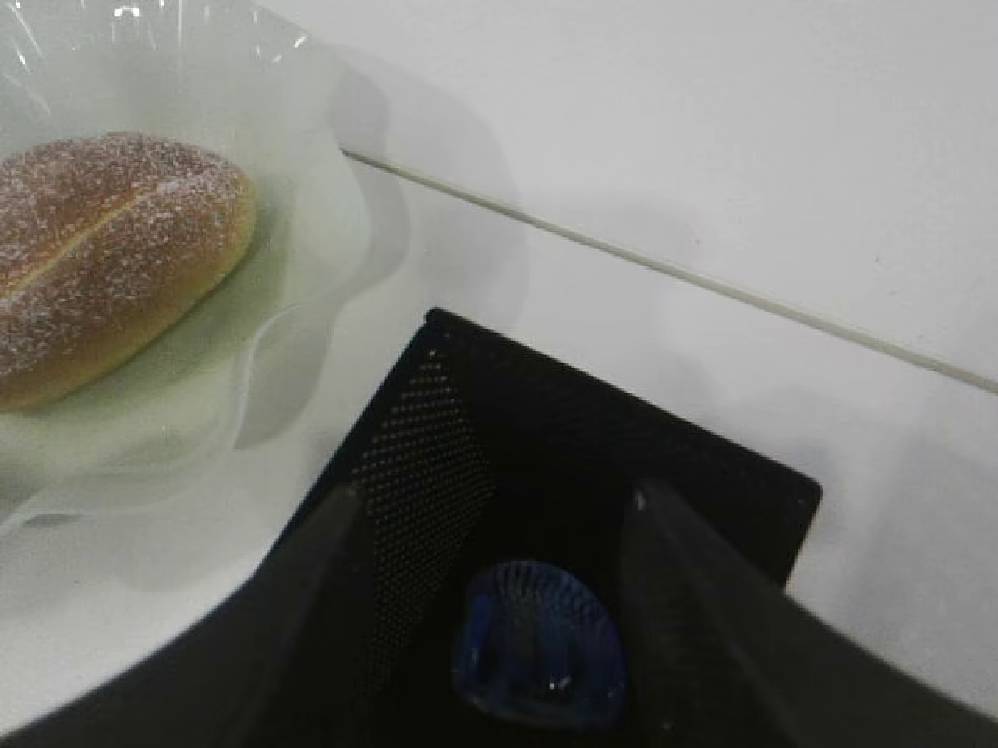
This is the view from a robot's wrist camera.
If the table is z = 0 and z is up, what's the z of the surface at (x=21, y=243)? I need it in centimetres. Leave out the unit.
6.1
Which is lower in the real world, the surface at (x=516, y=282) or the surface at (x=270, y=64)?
surface at (x=516, y=282)
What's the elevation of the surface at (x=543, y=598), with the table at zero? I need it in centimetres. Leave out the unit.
2.9
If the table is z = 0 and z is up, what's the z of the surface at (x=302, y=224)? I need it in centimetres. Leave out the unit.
2.4
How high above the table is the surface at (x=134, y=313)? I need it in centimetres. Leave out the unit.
3.5
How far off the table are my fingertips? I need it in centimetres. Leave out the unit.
10.7
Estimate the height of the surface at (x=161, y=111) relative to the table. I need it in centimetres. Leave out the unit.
1.8
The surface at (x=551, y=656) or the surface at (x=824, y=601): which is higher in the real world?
surface at (x=551, y=656)
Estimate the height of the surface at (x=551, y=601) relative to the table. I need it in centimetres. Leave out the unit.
3.0
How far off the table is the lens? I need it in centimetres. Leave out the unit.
22.5
